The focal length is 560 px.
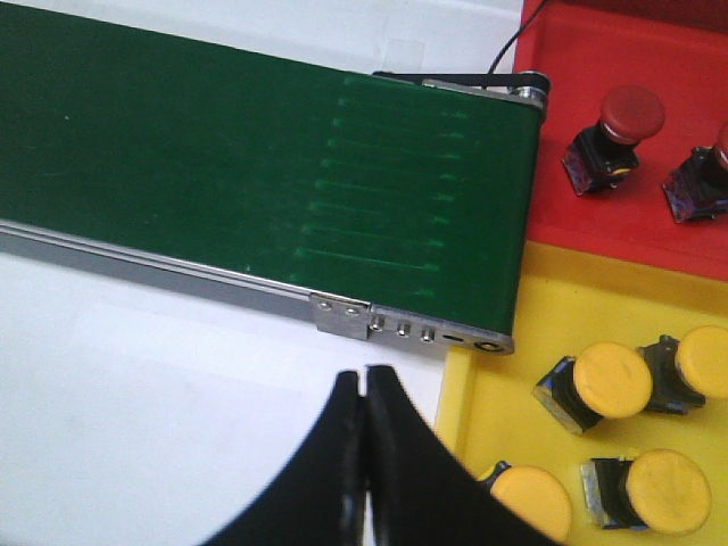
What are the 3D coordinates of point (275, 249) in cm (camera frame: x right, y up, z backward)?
(-4.7, 0.6, -31.3)

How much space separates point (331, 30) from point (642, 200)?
0.273m

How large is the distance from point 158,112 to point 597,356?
287 mm

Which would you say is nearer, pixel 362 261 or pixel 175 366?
pixel 362 261

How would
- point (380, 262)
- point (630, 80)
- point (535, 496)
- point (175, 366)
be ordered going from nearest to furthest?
point (535, 496) < point (380, 262) < point (175, 366) < point (630, 80)

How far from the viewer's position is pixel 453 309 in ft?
0.986

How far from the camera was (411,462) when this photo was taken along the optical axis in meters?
0.078

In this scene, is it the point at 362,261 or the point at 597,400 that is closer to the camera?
the point at 597,400

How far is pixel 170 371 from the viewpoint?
1.172 ft

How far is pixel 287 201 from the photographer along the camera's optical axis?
12.75 inches

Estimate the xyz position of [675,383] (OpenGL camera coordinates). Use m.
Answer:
(0.171, -0.067, -0.307)

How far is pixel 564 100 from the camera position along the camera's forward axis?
0.434 metres

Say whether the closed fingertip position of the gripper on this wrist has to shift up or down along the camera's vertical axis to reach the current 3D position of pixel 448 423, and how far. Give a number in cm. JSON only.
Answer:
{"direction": "down", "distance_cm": 6.1}

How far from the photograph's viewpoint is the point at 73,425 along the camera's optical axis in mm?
345

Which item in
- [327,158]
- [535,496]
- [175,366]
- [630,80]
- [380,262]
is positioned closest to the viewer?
[535,496]

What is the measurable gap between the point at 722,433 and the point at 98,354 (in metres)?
0.392

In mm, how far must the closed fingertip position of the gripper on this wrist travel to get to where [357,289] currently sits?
189

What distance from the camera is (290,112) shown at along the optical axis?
13.64 inches

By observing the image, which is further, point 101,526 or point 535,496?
point 101,526

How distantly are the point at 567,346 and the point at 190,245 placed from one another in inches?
9.51

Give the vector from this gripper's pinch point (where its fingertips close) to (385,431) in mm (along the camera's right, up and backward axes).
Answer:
(1, 5, 30)

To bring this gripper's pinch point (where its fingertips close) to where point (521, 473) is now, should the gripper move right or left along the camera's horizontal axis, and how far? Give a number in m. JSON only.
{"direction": "right", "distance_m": 0.073}

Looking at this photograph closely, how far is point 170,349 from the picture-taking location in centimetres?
36.3

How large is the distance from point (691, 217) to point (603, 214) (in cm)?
5.5

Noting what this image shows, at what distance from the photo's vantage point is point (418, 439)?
0.084 m

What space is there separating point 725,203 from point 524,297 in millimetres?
140

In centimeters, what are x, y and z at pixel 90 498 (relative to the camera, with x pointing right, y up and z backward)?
(-15.7, -13.9, -33.0)
